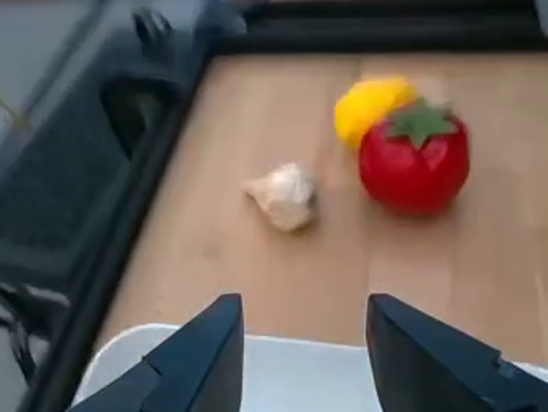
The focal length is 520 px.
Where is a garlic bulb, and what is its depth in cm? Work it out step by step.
Location: (284, 195)
Opposite edges: (272, 171), (299, 229)
Span in the image = √((299 - 272)² + (229 - 171)²) = 64 px
True span ≈ 4.1 cm
Depth = focal length · true span / span in the image = 520 · 4.1 / 64 = 33.3 cm
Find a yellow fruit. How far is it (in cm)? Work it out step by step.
Location: (372, 103)
Opposite edges: (336, 132), (403, 76)
Span in the image = √((403 - 336)² + (132 - 76)²) = 87 px
True span ≈ 5.6 cm
Depth = focal length · true span / span in the image = 520 · 5.6 / 87 = 33.5 cm
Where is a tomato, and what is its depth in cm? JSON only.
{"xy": [414, 157], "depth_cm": 29.6}
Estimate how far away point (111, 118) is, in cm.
44.2
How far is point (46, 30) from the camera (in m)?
2.22
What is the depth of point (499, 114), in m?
0.37
